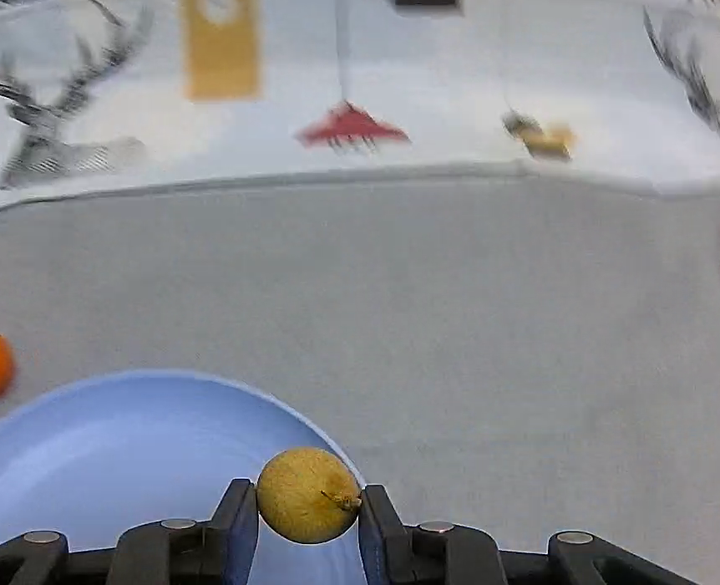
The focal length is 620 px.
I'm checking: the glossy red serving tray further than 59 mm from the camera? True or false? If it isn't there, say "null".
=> null
